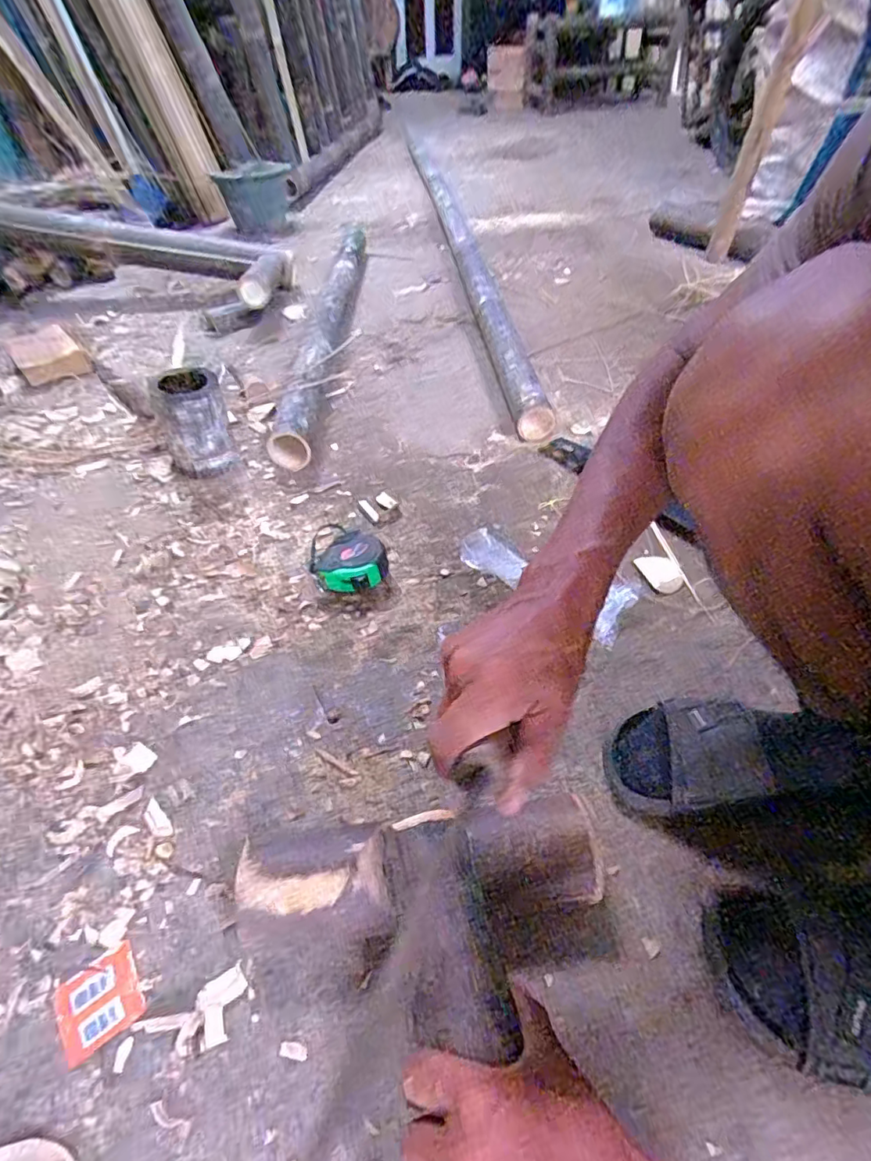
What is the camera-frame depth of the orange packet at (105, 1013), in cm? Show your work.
Edges: (128, 940), (69, 1069)
Actual size across the view ≈ 10.4 cm
Size in the image = √((128 - 69)² + (1069 - 940)²) = 142 px
Focal length ≈ 550 px
Distance from the camera = focal length · actual size / size in the image = 550 · 10.4 / 142 = 40.3 cm
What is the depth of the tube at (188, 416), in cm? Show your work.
Edges: (179, 368), (208, 477)
Actual size across the view ≈ 17.2 cm
Size in the image = √((208 - 179)² + (477 - 368)²) = 113 px
Distance from the camera = focal length · actual size / size in the image = 550 · 17.2 / 113 = 83.7 cm
